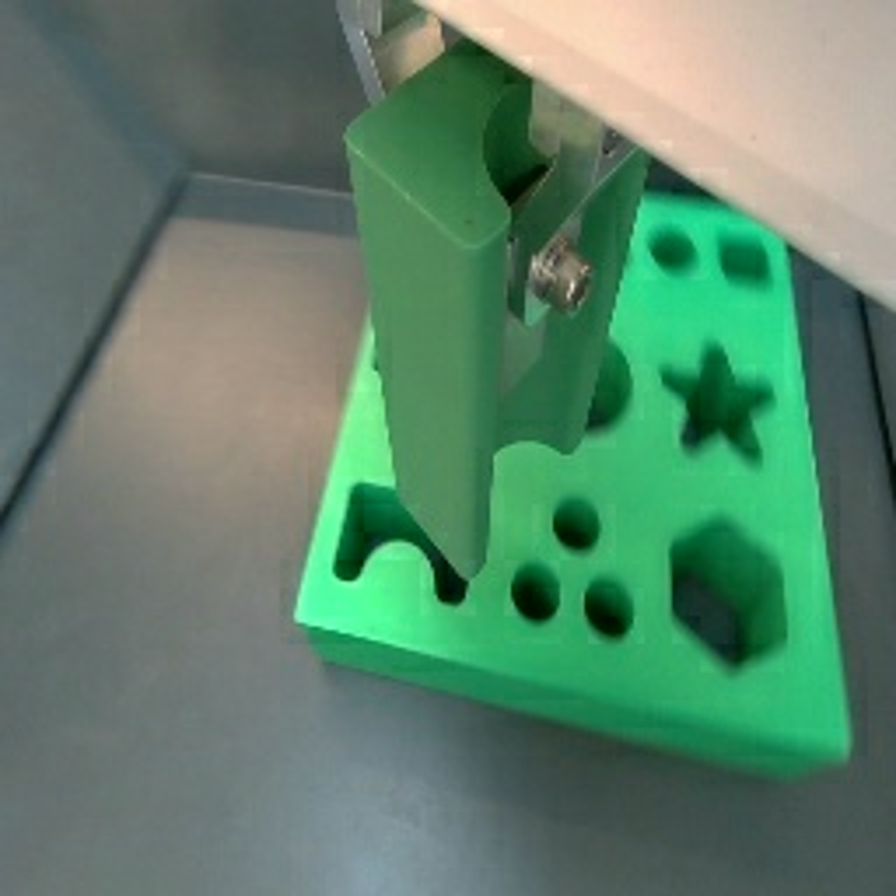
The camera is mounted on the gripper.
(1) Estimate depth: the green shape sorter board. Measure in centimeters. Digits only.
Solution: 23.9
